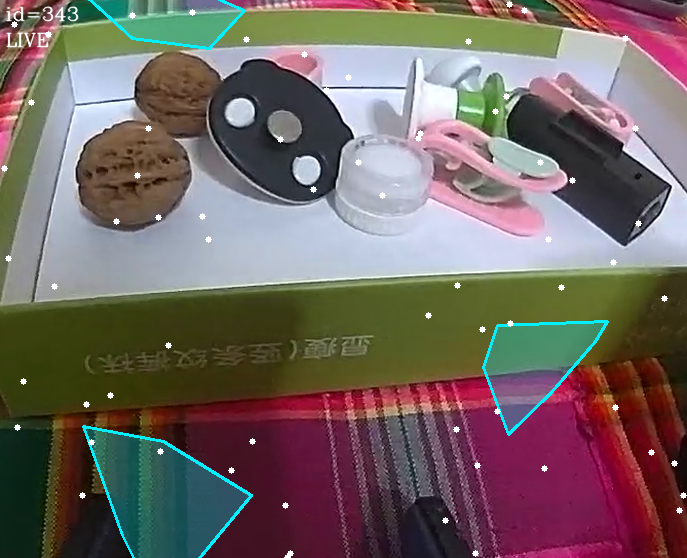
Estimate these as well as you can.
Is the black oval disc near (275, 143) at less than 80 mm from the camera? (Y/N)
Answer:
N.
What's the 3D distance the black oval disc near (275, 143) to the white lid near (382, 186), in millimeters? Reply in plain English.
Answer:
The distance from the black oval disc near (275, 143) to the white lid near (382, 186) is 34 mm.
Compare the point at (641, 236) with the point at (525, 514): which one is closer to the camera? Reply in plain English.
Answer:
From the camera's viewpoint, the closer of the point at (641, 236) and the point at (525, 514) is the point at (525, 514).
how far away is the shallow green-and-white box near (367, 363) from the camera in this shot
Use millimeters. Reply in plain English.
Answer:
The z-distance from the camera to the shallow green-and-white box near (367, 363) is 136 mm.
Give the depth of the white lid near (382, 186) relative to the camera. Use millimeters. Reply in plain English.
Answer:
From the viewpoint of this photo, the white lid near (382, 186) is 175 mm away.
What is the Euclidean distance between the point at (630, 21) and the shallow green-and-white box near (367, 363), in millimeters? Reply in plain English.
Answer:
A straight line from the point at (630, 21) to the shallow green-and-white box near (367, 363) would be 390 mm long.
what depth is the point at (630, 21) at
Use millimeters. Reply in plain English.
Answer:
The point at (630, 21) appears at a camera distance of 397 mm.
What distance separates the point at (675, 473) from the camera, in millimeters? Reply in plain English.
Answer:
The scene depth at the point at (675, 473) is 139 mm.
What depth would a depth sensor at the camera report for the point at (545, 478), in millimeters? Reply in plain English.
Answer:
By my estimate, the point at (545, 478) is 135 mm from the camera.
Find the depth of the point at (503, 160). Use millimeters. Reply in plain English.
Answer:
The distance between the camera and the point at (503, 160) comes out to 183 mm.
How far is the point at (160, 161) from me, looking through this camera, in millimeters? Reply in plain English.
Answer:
The depth of the point at (160, 161) is 162 mm.
